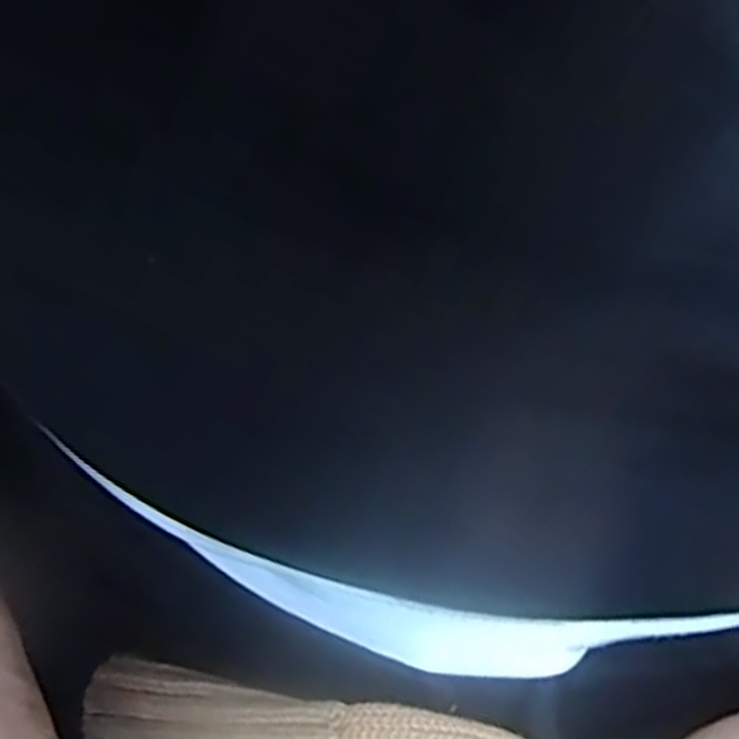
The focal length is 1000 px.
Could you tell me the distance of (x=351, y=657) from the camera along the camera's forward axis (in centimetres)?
24.8

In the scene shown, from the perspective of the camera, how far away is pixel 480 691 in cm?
23.6

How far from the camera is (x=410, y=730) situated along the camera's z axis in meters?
0.22

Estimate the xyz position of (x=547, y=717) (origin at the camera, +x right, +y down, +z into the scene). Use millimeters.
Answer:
(43, 83, 233)

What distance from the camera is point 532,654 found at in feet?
0.76

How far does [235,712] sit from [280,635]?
0.03 metres

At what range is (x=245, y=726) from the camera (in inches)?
9.08

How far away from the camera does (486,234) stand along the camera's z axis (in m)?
0.15

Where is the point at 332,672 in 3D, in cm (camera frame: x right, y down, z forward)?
(-1.0, 7.8, 25.2)

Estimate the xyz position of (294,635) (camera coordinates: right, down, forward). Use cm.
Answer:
(-2.0, 6.9, 25.5)

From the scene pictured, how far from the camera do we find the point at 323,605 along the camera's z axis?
24.1 centimetres

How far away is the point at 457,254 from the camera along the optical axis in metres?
0.16

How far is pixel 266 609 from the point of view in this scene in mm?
257
